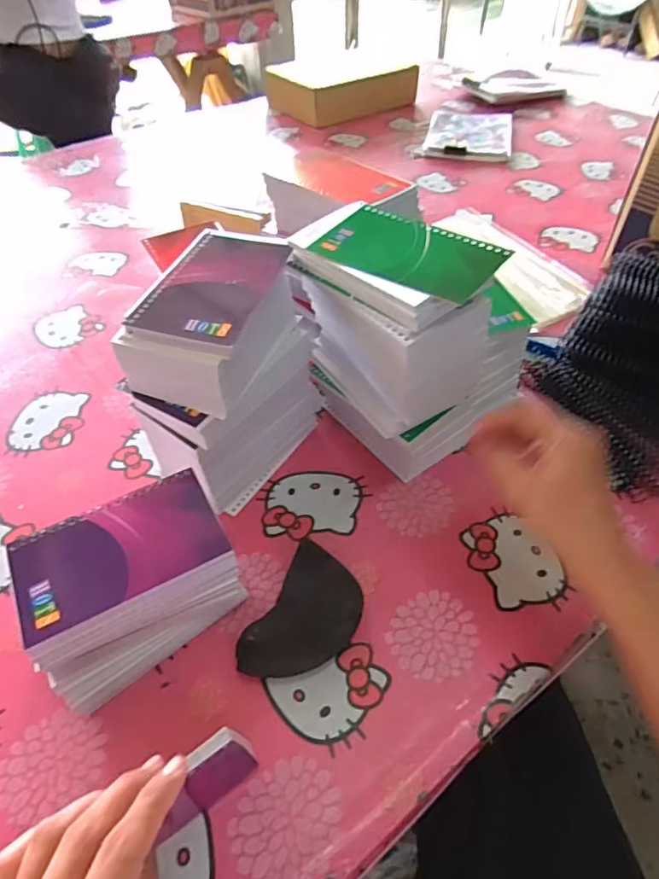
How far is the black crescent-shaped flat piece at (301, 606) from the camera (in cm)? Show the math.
Edge pixels: (330, 553), (251, 677)
Physical size ≈ 10.7 cm
Size in the image = √((330 - 251)² + (677 - 553)²) = 147 px
Focal length ≈ 530 px
Depth = focal length · physical size / size in the image = 530 · 10.7 / 147 = 38.6 cm
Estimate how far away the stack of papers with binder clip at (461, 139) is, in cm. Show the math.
Edge pixels: (426, 134), (512, 138)
Physical size ≈ 17.1 cm
Size in the image = √((512 - 426)² + (138 - 134)²) = 86 px
Depth = focal length · physical size / size in the image = 530 · 17.1 / 86 = 105.4 cm
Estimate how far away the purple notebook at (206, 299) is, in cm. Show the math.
Edge pixels: (123, 324), (289, 247)
Physical size ≈ 13.6 cm
Size in the image = √((289 - 123)² + (324 - 247)²) = 183 px
Depth = focal length · physical size / size in the image = 530 · 13.6 / 183 = 39.4 cm
